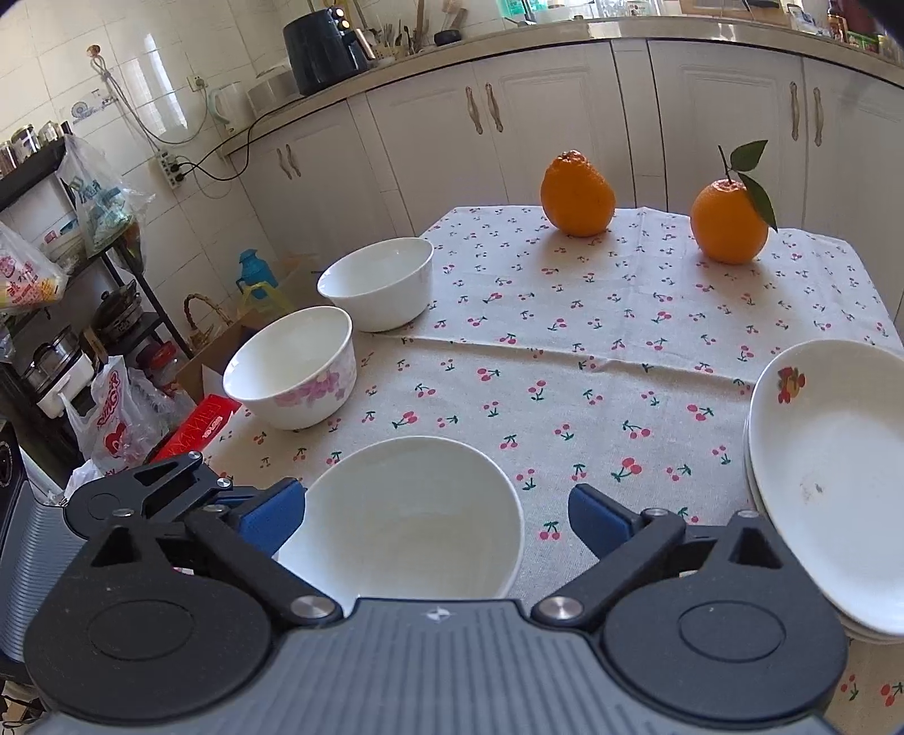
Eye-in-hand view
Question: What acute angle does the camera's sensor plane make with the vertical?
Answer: 39°

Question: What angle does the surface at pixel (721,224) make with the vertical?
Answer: 10°

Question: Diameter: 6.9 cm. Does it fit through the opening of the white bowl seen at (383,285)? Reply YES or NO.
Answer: YES

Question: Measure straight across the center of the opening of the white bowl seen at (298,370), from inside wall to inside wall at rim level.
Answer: 10.4 cm

